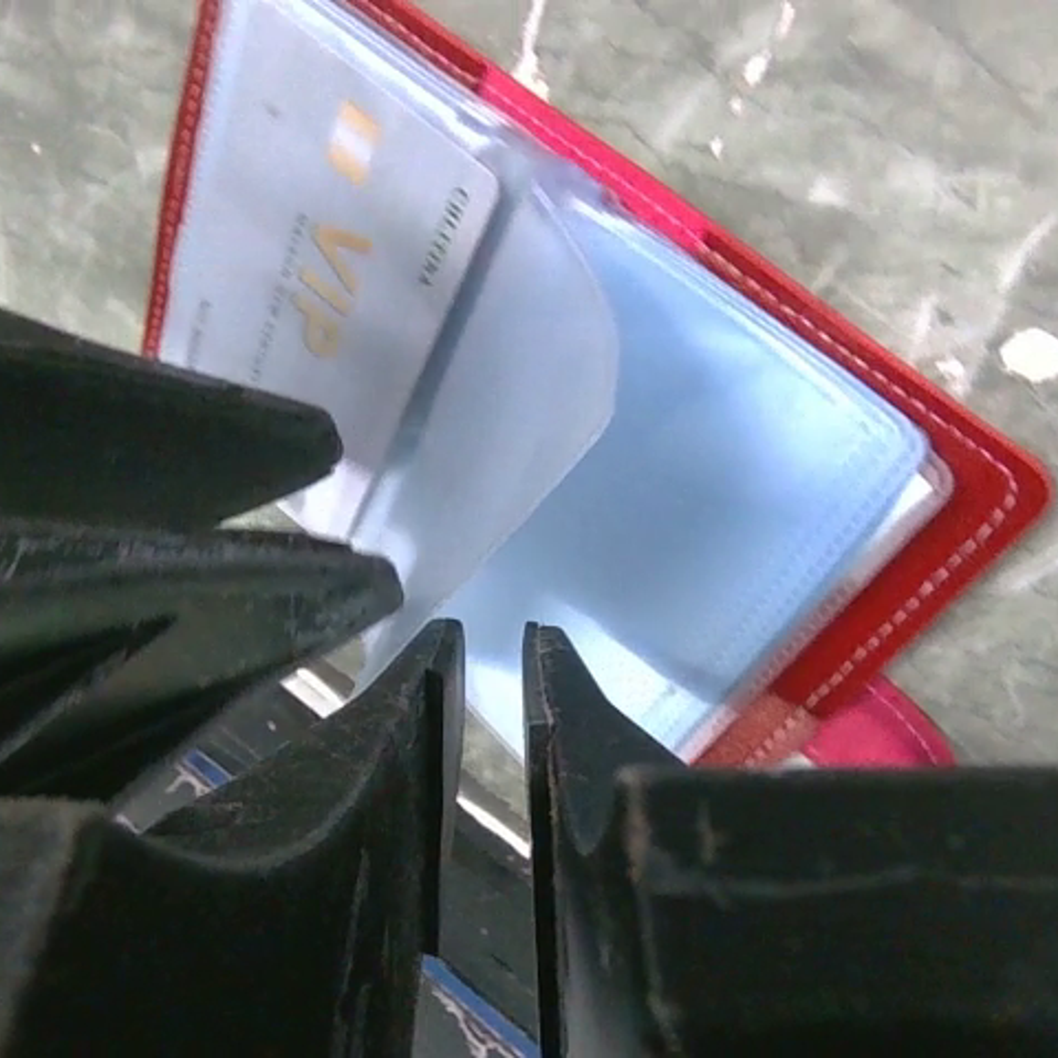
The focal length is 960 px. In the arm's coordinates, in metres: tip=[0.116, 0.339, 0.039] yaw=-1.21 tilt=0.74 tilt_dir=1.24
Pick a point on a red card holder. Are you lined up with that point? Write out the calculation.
Red card holder: at (1003, 486)
Where the gripper would land if lowered vertically: (569, 590)
Offset right in the picture ~ 0.062 m
Offset up in the picture ~ 0.031 m
Picture right, in the arm's axes = (cos(yaw), sin(yaw)) = (cos(-1.21), sin(-1.21)) = (0.353, -0.936)
Picture up, in the arm's axes = (-sin(yaw), cos(yaw)) = (0.936, 0.353)
Move = offset right * picture right + offset up * picture up = 0.062 * (0.353, -0.936) + 0.031 * (0.936, 0.353) = (0.051, -0.047) m
Goal = tip + move = (0.116, 0.339) + (0.051, -0.047) = (0.167, 0.292) m
Length of the move = sqrt(0.051**2 + (-0.047)**2) = 0.069 m
Lined up (within 0.02 m)? 0.069 >= 0.02, so no
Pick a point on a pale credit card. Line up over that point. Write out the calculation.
Pale credit card: at (340, 199)
Where the gripper would land if lowered vertically: (569, 590)
Offset right in the picture ~ -0.038 m
Offset up in the picture ~ 0.064 m
Picture right, in the arm's axes = (cos(yaw), sin(yaw)) = (cos(-1.21), sin(-1.21)) = (0.353, -0.936)
Picture up, in the arm's axes = (-sin(yaw), cos(yaw)) = (0.936, 0.353)
Move = offset right * picture right + offset up * picture up = -0.038 * (0.353, -0.936) + 0.064 * (0.936, 0.353) = (0.046, 0.058) m
Goal = tip + move = (0.116, 0.339) + (0.046, 0.058) = (0.162, 0.397) m
Length of the move = sqrt(0.046**2 + 0.058**2) = 0.074 m
Lined up already (within 0.02 m)? 0.074 >= 0.02, so no
